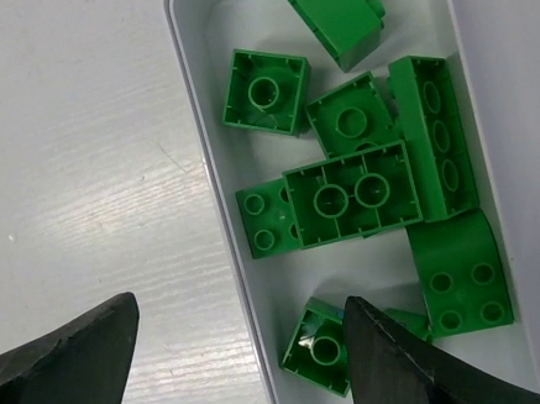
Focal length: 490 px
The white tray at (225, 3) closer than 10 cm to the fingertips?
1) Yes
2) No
2) No
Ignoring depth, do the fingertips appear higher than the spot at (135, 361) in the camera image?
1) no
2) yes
2) yes
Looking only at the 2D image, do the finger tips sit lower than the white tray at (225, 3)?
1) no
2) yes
2) yes
